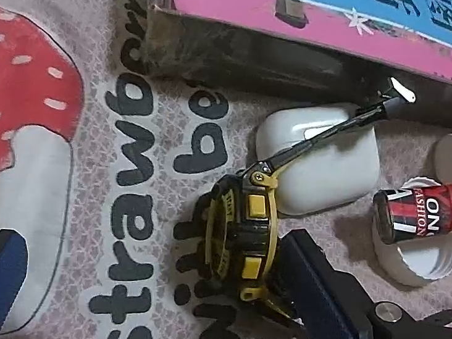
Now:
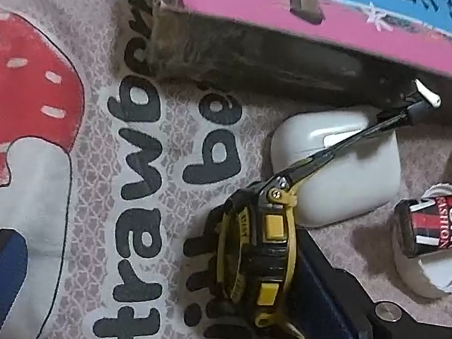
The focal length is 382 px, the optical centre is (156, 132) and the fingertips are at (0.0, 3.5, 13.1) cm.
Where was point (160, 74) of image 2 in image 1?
[153, 72]
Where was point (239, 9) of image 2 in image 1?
[228, 13]
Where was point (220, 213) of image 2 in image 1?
[208, 199]
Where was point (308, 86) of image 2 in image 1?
[291, 84]
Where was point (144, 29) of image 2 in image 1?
[139, 30]
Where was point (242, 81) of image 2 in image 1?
[229, 79]
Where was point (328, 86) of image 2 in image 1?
[311, 84]
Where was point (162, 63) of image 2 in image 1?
[155, 62]
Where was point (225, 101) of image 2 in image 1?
[212, 97]
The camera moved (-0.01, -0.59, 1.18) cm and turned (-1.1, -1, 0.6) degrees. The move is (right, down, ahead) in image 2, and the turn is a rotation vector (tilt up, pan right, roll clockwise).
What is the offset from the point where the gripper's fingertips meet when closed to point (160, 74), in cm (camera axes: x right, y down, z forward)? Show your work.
In image 1: (153, 72)
Lens distortion: small
Without the rotation = (153, 72) rotated by (1.1, 1, -0.6) degrees = (159, 64)
Parallax in y = 64 - 74 = -10 px
Pixels from centre = 64 - 132 = -68 px
Depth = (focal length * move down - pixels from centre * move ahead) / parallax = (382 * (-0.59) - (-68) * 1.18) / (-10) = (-225.38 - (-80.24)) / (-10) = -145.14 / (-10) = 14.5 cm
Right of the camera = (x - centre x) * depth / focal length = (160 - 156) * 14.5 / 382 = 0.2 cm
Down from the camera = (y - centre y) * depth / focal length = (74 - 132) * 14.5 / 382 = -2.2 cm
From the fingertips = (right, down, depth) - fingertips = (0.2, -2.2, 14.5) - (0.0, 3.5, 13.1) = (0.2, -5.7, 1.4) cm
Between the fingers? no
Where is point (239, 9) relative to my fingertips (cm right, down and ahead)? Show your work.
In image 1: (228, 13)
Lens distortion: small
Without the rotation = (228, 13) rotated by (1.1, 1, -0.6) degrees = (234, 4)
Parallax in x = 234 - 239 = -5 px, too small to triangulate
Depth by eye ≈ 15.7 cm
Right of the camera ≈ 3.6 cm
Down from the camera ≈ -5.3 cm
From the fingertips = (right, down, depth) - fingertips = (3.6, -5.3, 15.7) - (0.0, 3.5, 13.1) = (3.6, -8.8, 2.6) cm
Between the fingers? no
